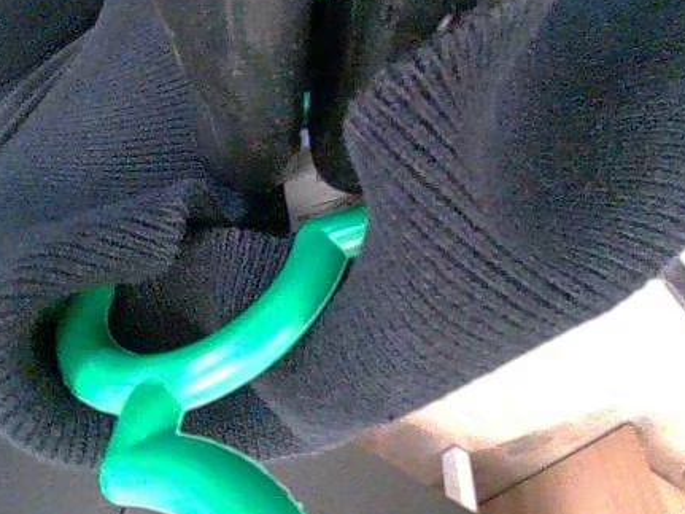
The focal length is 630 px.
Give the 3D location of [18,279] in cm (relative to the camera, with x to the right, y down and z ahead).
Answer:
(-3.8, 0.3, 7.1)

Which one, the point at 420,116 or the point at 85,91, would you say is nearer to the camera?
the point at 420,116

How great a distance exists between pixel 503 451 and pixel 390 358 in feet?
3.448

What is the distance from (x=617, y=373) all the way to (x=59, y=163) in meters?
1.006

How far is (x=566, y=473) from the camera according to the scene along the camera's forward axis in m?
1.033

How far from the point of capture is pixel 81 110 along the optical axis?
0.311ft

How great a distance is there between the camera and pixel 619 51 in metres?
0.084

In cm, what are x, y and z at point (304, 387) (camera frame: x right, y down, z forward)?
(-0.5, 1.6, 7.7)

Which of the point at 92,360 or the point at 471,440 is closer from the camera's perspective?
the point at 92,360

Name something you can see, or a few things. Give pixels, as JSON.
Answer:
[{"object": "black garment", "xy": [537, 190]}, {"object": "green hanger", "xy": [205, 376]}]

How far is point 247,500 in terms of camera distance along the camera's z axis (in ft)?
0.210

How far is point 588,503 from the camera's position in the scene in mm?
997

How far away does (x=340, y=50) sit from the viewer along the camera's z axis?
0.064m

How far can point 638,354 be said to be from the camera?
959mm

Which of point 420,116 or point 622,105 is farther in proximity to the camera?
point 622,105

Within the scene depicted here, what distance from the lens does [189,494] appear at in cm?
6.4
